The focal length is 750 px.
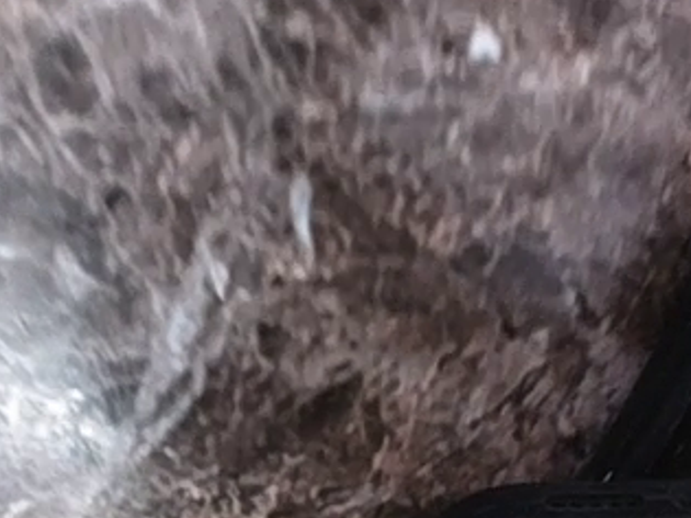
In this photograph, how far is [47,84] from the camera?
86mm

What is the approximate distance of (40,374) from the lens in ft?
0.314

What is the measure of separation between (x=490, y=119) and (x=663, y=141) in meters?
0.026

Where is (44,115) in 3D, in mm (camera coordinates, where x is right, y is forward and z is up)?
(-37, 87, 18)

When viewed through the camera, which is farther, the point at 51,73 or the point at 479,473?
the point at 479,473

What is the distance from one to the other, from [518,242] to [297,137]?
1.28 inches

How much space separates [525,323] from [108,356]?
0.187 feet

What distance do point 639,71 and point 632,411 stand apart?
0.165 ft

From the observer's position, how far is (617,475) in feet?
0.349

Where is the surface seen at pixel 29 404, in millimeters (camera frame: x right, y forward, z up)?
(-44, 97, -20)

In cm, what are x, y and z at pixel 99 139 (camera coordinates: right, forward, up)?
(-3.0, 8.9, 1.5)

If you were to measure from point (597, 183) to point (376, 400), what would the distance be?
0.043 m

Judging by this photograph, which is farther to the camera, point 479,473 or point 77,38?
point 479,473

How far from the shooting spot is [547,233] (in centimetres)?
9.9

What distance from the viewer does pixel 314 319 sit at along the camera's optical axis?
0.098 metres

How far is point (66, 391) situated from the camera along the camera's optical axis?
97mm

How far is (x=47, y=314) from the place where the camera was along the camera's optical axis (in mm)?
94

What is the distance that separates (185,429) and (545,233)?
0.183 ft

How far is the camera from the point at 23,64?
0.085 m

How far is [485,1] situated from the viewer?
90 millimetres
